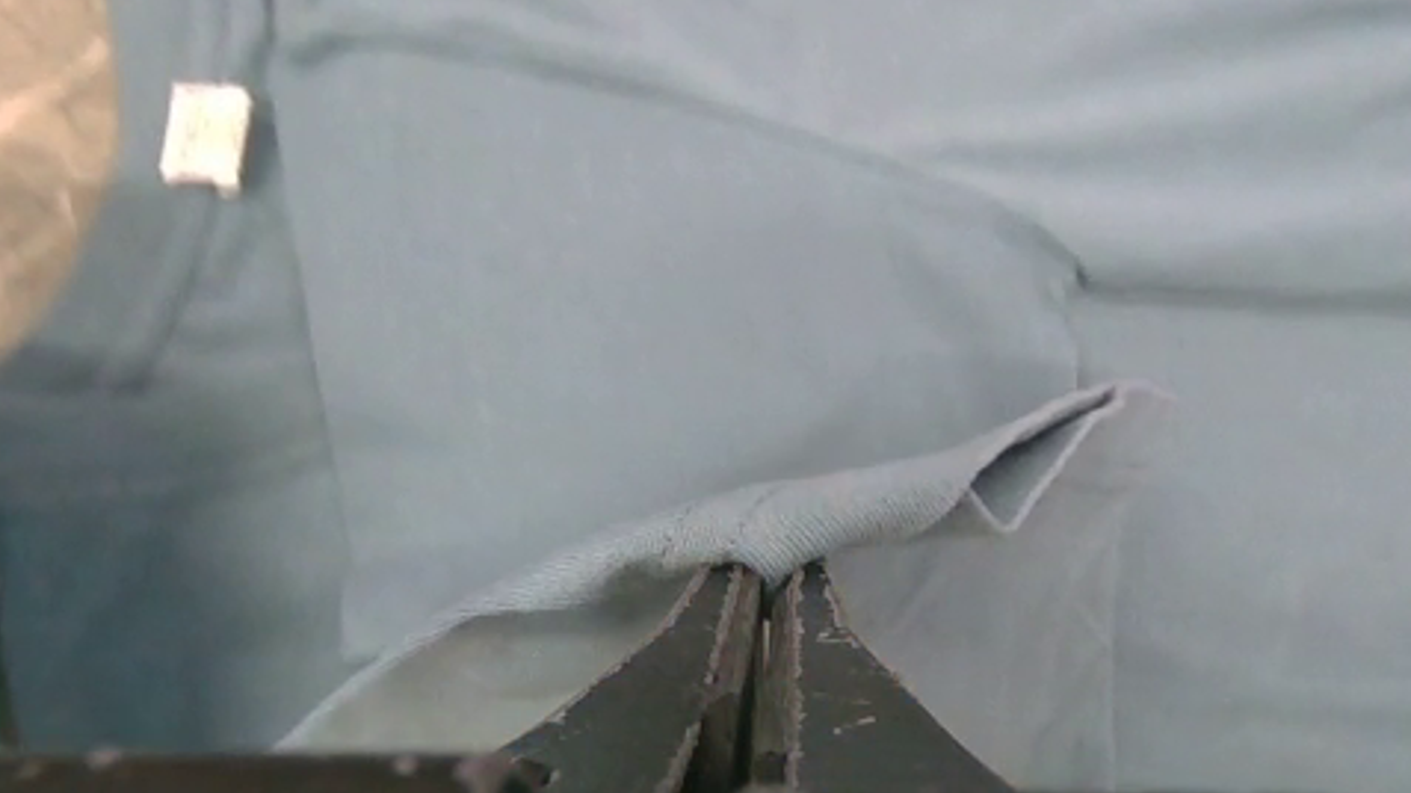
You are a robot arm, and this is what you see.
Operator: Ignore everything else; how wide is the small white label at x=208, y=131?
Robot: Maybe 2.2 cm.
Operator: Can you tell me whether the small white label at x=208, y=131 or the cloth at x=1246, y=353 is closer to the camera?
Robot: Should be the small white label.
